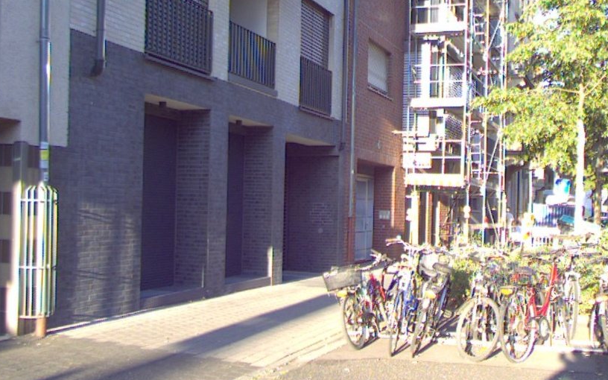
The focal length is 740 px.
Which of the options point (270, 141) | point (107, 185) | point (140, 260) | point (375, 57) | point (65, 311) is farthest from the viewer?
point (375, 57)

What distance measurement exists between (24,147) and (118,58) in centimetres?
197

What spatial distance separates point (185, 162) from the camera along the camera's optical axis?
39.1 feet

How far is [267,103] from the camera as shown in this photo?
530 inches

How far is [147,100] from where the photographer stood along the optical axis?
36.5 ft

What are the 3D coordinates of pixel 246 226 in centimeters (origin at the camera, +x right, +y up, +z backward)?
(-107, -67, -1395)

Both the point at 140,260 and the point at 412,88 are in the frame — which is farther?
the point at 412,88

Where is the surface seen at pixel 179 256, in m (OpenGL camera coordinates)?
(-1.98, -1.03, -11.90)

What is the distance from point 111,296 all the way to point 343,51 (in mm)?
9259

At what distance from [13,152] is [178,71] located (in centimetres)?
325

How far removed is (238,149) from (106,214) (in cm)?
466

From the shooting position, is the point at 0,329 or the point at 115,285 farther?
the point at 115,285

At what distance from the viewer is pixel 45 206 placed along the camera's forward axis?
8149mm

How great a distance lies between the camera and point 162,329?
28.3 ft

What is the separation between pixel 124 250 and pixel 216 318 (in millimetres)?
1501

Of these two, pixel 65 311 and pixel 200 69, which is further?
pixel 200 69

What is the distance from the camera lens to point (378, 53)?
64.6 feet

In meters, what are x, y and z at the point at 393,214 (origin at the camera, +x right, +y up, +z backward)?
(2.55, -0.68, -20.90)

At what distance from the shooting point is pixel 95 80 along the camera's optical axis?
9.23 metres

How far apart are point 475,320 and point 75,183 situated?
4.91m

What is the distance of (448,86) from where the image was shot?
21480 millimetres

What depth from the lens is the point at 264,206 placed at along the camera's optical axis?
1385 centimetres

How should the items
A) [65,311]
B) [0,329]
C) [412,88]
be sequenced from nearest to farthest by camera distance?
1. [0,329]
2. [65,311]
3. [412,88]
